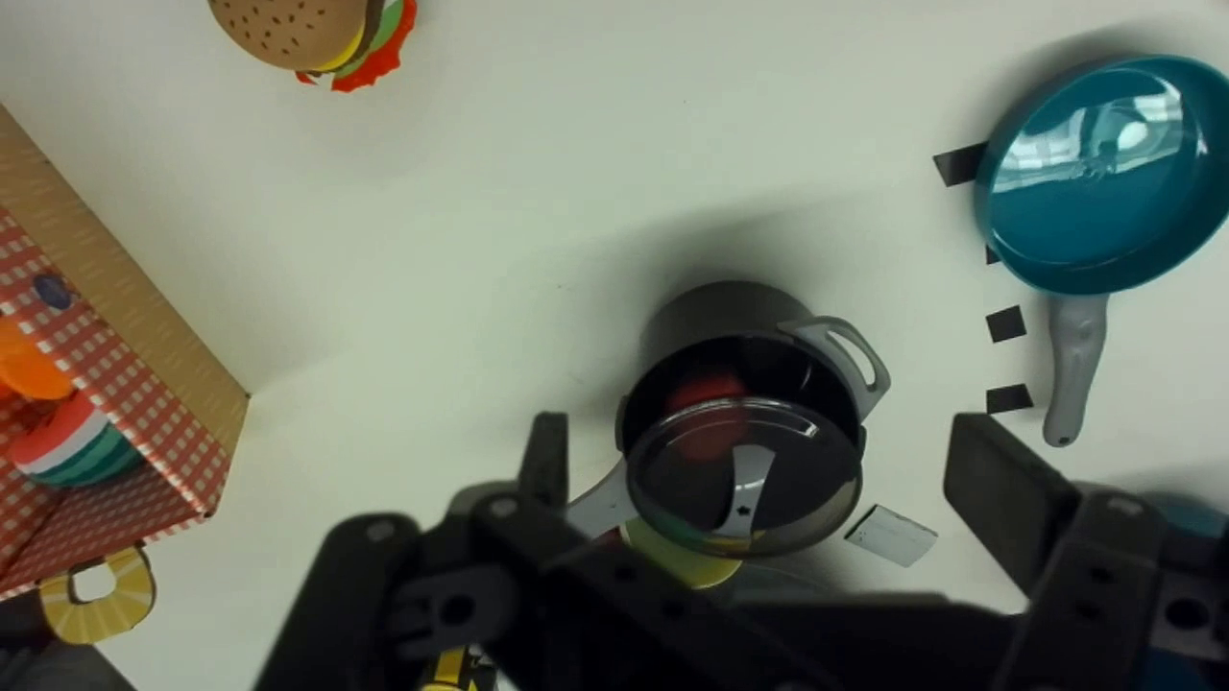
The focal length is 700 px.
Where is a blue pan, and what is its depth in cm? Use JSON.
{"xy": [1090, 182], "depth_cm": 35.2}
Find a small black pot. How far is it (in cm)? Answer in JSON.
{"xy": [725, 312], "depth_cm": 34.1}
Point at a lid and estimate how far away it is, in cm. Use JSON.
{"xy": [672, 498], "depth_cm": 34.9}
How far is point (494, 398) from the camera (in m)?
0.44
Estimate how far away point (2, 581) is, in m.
0.41
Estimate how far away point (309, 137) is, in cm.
36.5
